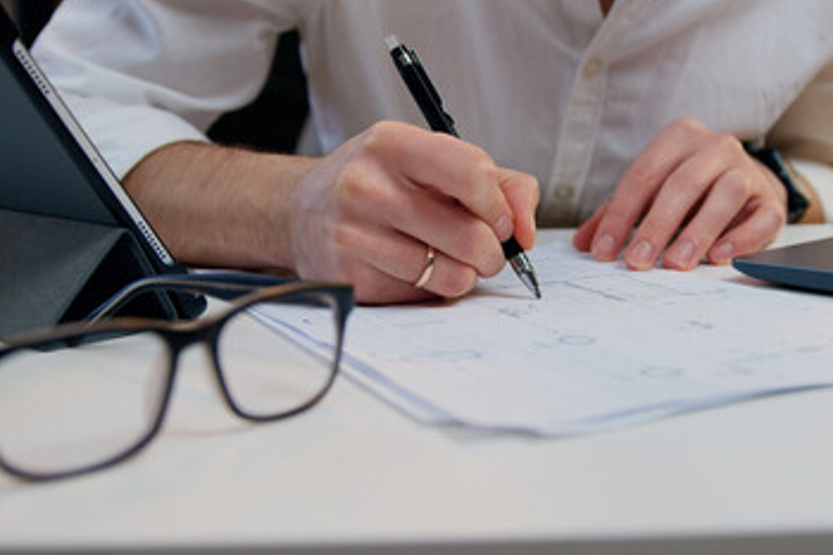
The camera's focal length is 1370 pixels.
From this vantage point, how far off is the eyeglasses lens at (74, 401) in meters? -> 0.405
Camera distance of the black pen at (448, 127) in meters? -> 0.535
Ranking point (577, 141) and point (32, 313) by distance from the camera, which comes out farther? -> point (577, 141)
